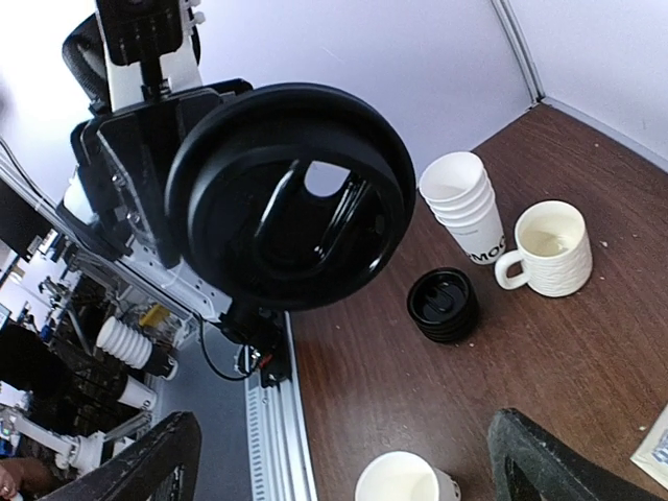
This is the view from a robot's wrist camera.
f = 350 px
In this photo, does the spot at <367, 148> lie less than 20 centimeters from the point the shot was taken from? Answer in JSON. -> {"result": true}
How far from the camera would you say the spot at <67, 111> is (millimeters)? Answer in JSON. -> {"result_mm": 501}
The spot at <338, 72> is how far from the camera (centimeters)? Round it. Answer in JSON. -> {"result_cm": 60}
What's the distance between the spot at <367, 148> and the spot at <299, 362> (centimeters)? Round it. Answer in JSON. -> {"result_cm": 56}
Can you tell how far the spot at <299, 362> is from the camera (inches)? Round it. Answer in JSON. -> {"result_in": 24}
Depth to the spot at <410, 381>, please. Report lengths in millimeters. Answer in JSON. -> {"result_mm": 464}
